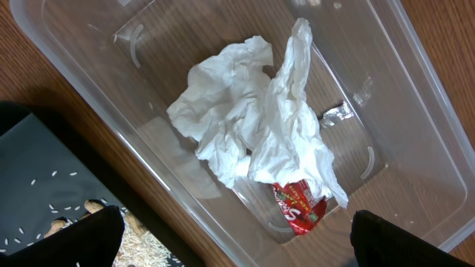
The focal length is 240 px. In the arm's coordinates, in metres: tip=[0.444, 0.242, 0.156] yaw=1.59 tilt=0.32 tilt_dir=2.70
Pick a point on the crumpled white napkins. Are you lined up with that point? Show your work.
Crumpled white napkins: at (252, 141)
Spot straight below the gripper: (217, 148)
Offset right in the image ≈ 0.027 m
Offset up in the image ≈ 0.009 m
Image right, in the arm's axes = (cos(yaw), sin(yaw)) = (cos(1.59), sin(1.59)) = (-0.019, 1.000)
Image up, in the arm's axes = (-sin(yaw), cos(yaw)) = (-1.000, -0.019)
Move = offset right · image right + offset up · image up = 0.027 · (-0.019, 1.000) + 0.009 · (-1.000, -0.019) = (-0.010, 0.027) m
New position = tip + move = (0.444, 0.242) + (-0.010, 0.027) = (0.434, 0.269) m
Distance to move = √((-0.010)² + 0.027²) = 0.029 m
Lined up (within 0.02 m)? 0.029 ≥ 0.02, so no
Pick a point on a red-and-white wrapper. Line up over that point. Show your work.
Red-and-white wrapper: at (301, 209)
Spot straight below the gripper: (217, 148)
Offset right in the image ≈ 0.075 m
Offset up in the image ≈ -0.055 m
Image right, in the arm's axes = (cos(yaw), sin(yaw)) = (cos(1.59), sin(1.59)) = (-0.019, 1.000)
Image up, in the arm's axes = (-sin(yaw), cos(yaw)) = (-1.000, -0.019)
Move = offset right · image right + offset up · image up = 0.075 · (-0.019, 1.000) + (-0.055) · (-1.000, -0.019) = (0.054, 0.076) m
New position = tip + move = (0.444, 0.242) + (0.054, 0.076) = (0.498, 0.318) m
Distance to move = √(0.054² + 0.076²) = 0.093 m
Lined up before moving (within 0.02 m)? 0.093 ≥ 0.02, so no
